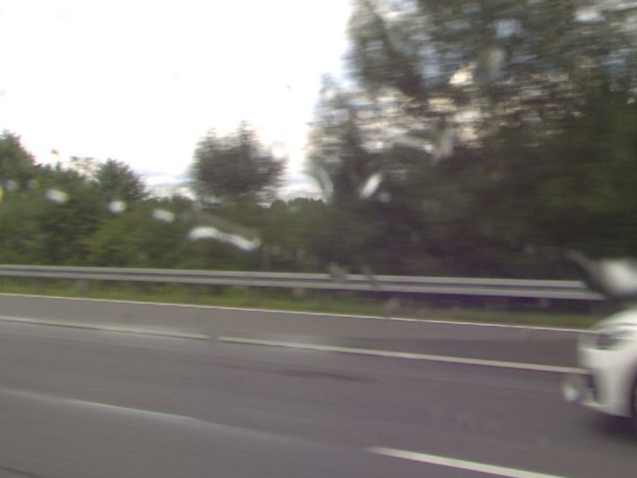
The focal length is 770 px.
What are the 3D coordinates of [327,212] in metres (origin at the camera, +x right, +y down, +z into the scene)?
(0.28, -0.74, 22.26)

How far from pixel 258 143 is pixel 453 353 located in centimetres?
1676

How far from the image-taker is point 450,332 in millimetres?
12123

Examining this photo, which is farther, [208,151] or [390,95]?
[208,151]

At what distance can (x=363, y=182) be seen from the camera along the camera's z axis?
59.5ft

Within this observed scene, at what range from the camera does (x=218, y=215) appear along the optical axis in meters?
24.6

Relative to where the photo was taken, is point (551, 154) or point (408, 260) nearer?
point (551, 154)

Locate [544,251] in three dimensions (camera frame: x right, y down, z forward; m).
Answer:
(4.73, 0.27, 15.79)

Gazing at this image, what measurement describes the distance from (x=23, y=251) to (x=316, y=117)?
17.1 m

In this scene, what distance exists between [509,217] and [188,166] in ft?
37.2

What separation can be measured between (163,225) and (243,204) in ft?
8.24

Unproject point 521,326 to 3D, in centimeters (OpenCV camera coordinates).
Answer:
(344, 142, 1281)

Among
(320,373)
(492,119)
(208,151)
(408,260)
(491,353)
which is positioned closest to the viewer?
(320,373)

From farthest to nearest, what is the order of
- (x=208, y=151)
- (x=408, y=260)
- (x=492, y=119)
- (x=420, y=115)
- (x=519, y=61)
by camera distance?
(x=208, y=151) > (x=420, y=115) > (x=408, y=260) > (x=519, y=61) > (x=492, y=119)

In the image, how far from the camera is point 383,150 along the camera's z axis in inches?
700

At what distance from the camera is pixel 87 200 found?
91.7 feet

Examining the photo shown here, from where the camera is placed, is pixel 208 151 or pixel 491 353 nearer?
pixel 491 353

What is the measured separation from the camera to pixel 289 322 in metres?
13.7

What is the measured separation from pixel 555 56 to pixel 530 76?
1.01m

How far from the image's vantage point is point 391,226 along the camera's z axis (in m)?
19.8

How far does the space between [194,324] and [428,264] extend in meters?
5.59

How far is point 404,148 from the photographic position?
16.2 m

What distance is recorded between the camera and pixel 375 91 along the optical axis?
16399 mm
